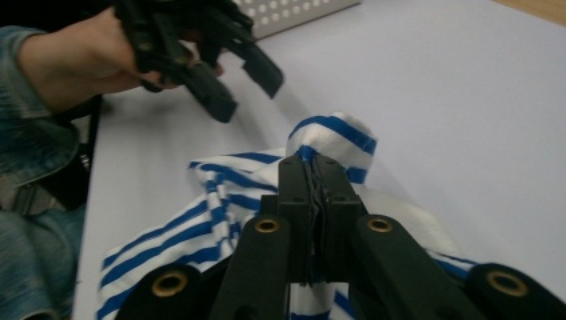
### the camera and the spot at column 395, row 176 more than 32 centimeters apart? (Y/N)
N

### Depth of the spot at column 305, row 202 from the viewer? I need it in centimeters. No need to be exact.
8 centimeters

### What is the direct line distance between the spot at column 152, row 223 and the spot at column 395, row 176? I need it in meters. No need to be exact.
0.19 meters

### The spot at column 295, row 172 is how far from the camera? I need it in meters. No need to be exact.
0.09 meters

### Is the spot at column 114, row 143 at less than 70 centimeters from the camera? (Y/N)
Y

